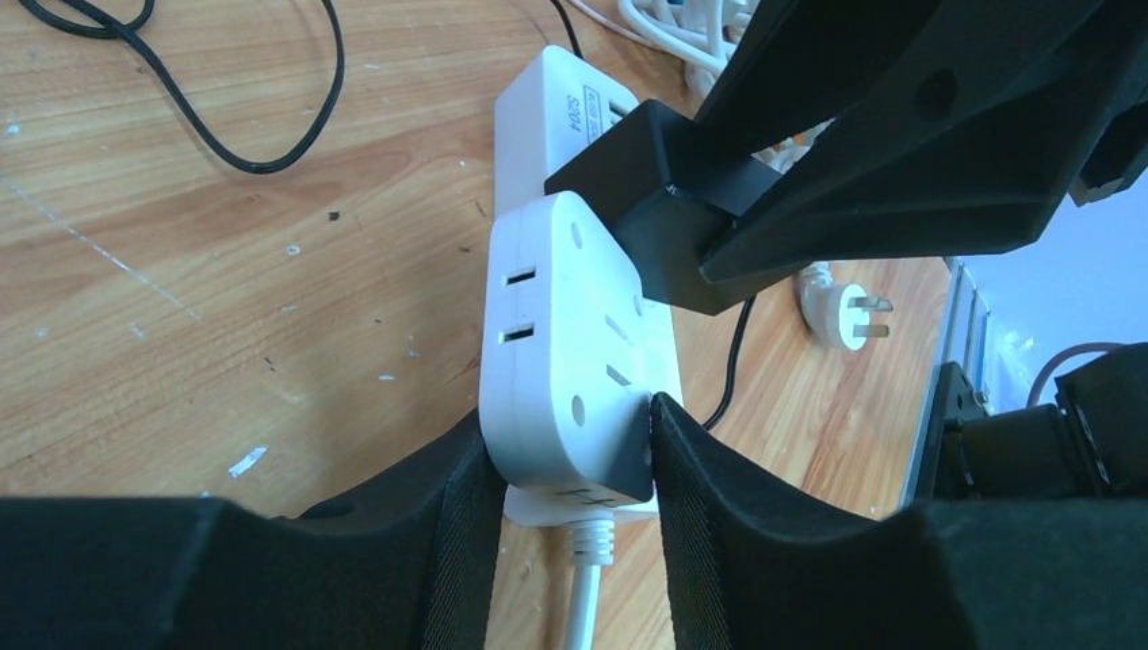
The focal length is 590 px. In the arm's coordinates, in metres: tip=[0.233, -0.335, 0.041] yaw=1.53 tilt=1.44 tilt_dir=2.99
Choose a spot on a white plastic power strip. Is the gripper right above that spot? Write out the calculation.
White plastic power strip: pixel (580, 352)
Spot straight below the gripper: (581, 403)
Error right in the picture ~ -0.022 m
Error up in the picture ~ -0.004 m
Picture right, in the arm's axes = (cos(yaw), sin(yaw)) = (cos(1.53), sin(1.53)) = (0.041, 0.999)
Picture up, in the arm's axes = (-sin(yaw), cos(yaw)) = (-0.999, 0.041)
Move = error right * picture right + error up * picture up = -0.022 * (0.041, 0.999) + (-0.004) * (-0.999, 0.041) = (0.003, -0.022) m
Target = tip + move = (0.233, -0.335) + (0.003, -0.022) = (0.236, -0.357) m
Distance to move = sqrt(0.003**2 + (-0.022)**2) = 0.022 m
Lined up (within 0.02 m)? 0.022 >= 0.02, so no
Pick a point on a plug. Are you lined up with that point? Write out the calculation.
Plug: pixel (838, 308)
Spot straight below the gripper: (581, 403)
Error right in the picture ~ 0.172 m
Error up in the picture ~ 0.104 m
Picture right, in the arm's axes = (cos(yaw), sin(yaw)) = (cos(1.53), sin(1.53)) = (0.041, 0.999)
Picture up, in the arm's axes = (-sin(yaw), cos(yaw)) = (-0.999, 0.041)
Move = error right * picture right + error up * picture up = 0.172 * (0.041, 0.999) + 0.104 * (-0.999, 0.041) = (-0.097, 0.176) m
Target = tip + move = (0.233, -0.335) + (-0.097, 0.176) = (0.136, -0.159) m
Distance to move = sqrt((-0.097)**2 + 0.176**2) = 0.201 m
Lined up (within 0.02 m)? 0.201 >= 0.02, so no
